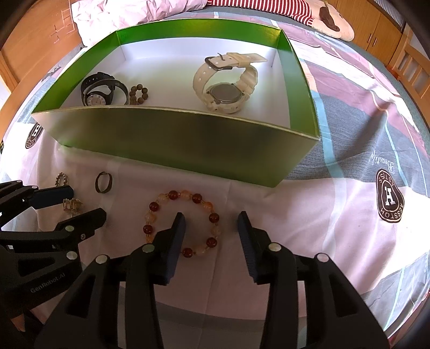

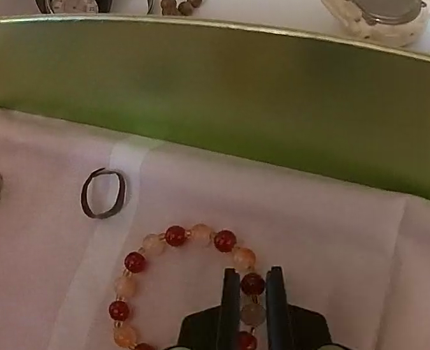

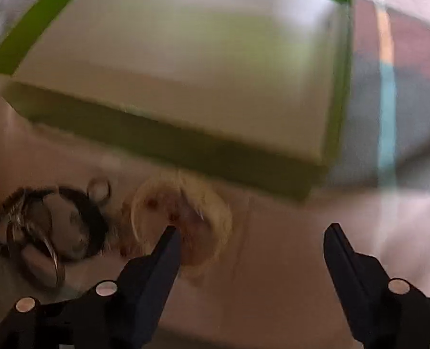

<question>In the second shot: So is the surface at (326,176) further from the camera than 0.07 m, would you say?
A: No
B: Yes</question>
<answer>B</answer>
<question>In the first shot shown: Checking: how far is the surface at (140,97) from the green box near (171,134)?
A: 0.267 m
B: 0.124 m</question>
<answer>B</answer>
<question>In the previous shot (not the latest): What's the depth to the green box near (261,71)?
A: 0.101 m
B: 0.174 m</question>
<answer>A</answer>
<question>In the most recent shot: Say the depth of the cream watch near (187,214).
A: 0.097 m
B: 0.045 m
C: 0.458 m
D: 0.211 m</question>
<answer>D</answer>
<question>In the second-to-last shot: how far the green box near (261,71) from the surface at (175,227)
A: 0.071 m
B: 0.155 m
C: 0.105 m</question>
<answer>A</answer>
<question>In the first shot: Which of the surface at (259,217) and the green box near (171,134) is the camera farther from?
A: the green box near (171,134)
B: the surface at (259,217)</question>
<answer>B</answer>
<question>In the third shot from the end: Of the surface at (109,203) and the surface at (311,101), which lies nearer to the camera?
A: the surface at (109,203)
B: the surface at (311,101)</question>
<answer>B</answer>
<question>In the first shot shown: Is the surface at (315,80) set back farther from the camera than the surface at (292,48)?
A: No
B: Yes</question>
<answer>B</answer>
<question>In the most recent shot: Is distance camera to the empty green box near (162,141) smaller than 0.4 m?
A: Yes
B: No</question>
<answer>A</answer>
